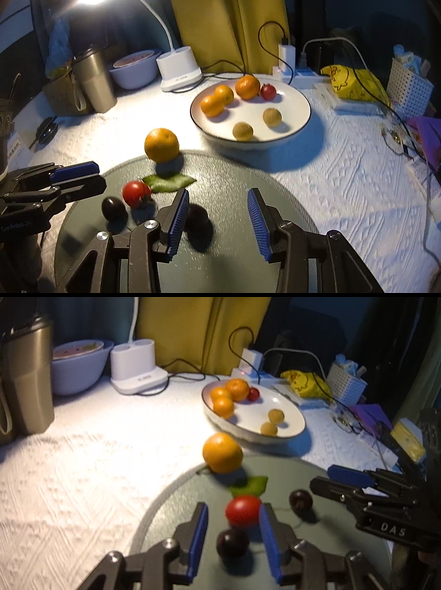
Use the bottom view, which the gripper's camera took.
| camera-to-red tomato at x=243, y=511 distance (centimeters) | 15.5 |
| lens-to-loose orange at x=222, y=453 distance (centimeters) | 18.2 |
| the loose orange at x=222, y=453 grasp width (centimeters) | 3.7 |
